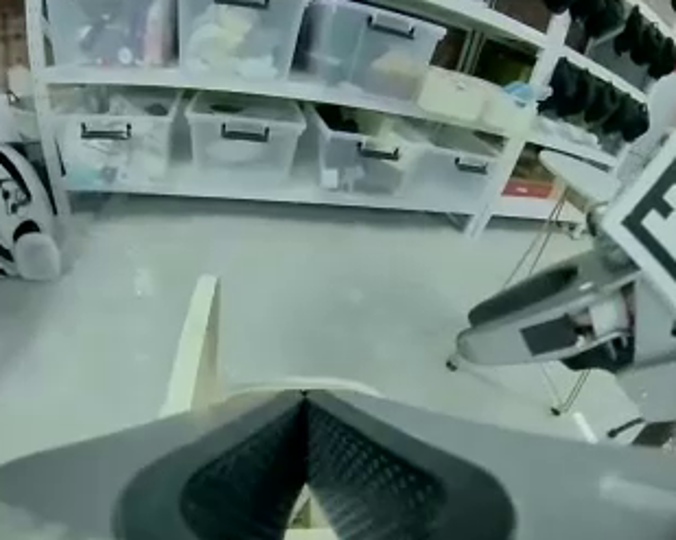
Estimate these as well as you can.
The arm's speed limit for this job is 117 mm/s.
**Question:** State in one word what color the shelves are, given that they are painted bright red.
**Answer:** White

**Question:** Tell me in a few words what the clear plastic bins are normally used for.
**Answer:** Storing and organizing items

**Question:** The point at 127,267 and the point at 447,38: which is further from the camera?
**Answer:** the point at 447,38

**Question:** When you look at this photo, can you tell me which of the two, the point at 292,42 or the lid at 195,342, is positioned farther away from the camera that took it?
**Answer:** the point at 292,42

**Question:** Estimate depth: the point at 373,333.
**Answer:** 107.3 centimeters

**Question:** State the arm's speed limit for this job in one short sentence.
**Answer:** The arm's speed limit is 117 mm/s.

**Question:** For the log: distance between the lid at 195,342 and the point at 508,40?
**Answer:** 204.4 centimeters

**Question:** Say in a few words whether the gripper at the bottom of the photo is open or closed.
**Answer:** Closed, with tips touching

